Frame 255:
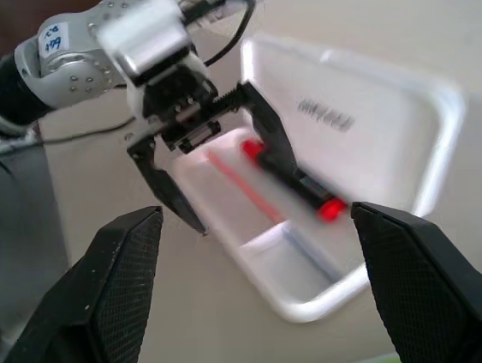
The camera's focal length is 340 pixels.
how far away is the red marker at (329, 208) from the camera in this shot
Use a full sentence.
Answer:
The estimated depth of the red marker at (329, 208) from the camera is 24.2 centimetres.
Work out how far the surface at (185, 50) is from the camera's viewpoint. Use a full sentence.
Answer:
The distance from the camera to the surface at (185, 50) is 19.5 centimetres.
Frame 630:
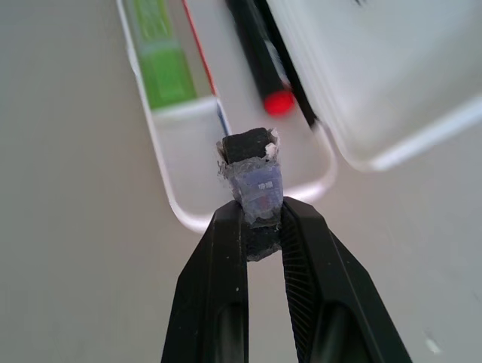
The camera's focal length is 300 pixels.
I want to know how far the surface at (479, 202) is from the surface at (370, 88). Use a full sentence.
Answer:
The 3D distance between the surface at (479, 202) and the surface at (370, 88) comes to 10.0 centimetres.
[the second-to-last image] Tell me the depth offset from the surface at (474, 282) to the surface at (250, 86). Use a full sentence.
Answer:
Compared with the surface at (474, 282), the surface at (250, 86) is farther from the lens by 18.3 centimetres.
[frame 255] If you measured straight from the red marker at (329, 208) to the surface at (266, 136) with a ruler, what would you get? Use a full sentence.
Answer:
Measured point to point, the red marker at (329, 208) and the surface at (266, 136) are 7.0 centimetres apart.
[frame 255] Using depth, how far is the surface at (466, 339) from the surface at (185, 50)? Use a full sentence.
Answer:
A string stretched from the surface at (466, 339) to the surface at (185, 50) would measure 18.5 centimetres.
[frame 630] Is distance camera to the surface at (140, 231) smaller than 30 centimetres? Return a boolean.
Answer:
True
